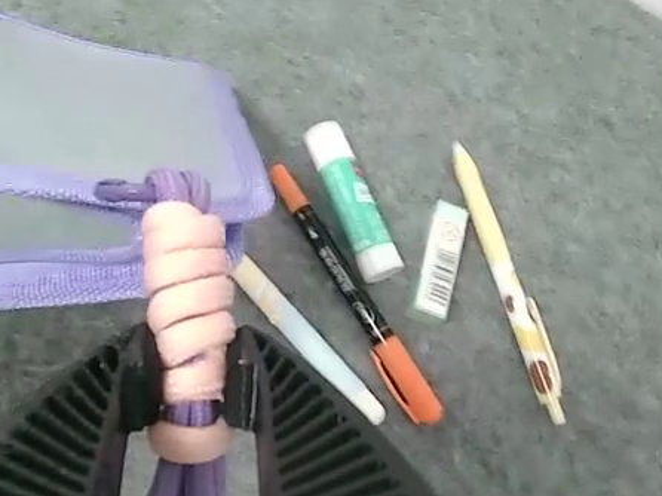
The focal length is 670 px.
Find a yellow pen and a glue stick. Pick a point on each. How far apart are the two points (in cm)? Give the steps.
Yellow pen: pixel (508, 281), depth ≈ 32.4 cm
Glue stick: pixel (354, 199), depth ≈ 32.0 cm
Difference in the image plane ≈ 8.5 cm
Depth difference = 32.4 − 32.0 = 0.4 cm
Total distance = √(difference in the image plane² + depth difference²) = √(8.5² + 0.4²) = 8.5 cm
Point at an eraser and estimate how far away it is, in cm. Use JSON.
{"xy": [440, 260], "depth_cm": 31.6}
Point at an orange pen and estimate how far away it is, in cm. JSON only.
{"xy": [354, 296], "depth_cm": 31.3}
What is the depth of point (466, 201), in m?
0.347
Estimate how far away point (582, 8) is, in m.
0.412
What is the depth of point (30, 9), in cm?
36.1
